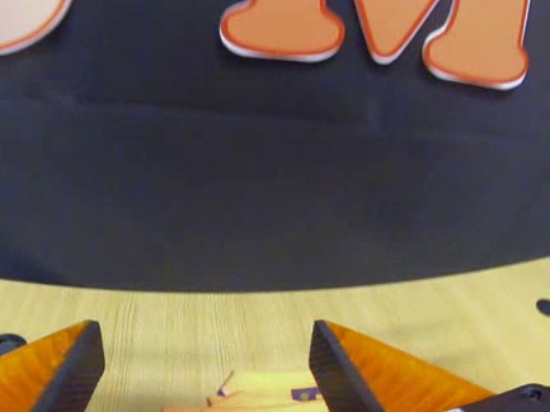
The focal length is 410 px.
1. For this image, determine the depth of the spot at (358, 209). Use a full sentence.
The camera is separated from the spot at (358, 209) by 46.6cm.
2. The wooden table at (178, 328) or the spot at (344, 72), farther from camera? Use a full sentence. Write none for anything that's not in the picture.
Seen from the camera, of the wooden table at (178, 328) and the spot at (344, 72) the further one is the wooden table at (178, 328).
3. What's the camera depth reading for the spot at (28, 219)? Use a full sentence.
Measured from the camera, the spot at (28, 219) is 41.3cm away.
